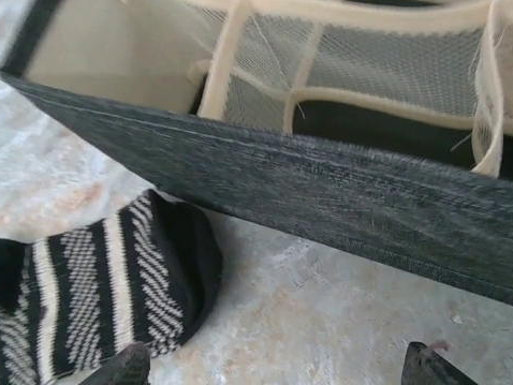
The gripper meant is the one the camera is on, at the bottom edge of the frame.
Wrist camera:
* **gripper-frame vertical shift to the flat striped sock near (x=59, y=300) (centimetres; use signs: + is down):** 7.1
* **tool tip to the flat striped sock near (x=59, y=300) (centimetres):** 17.9
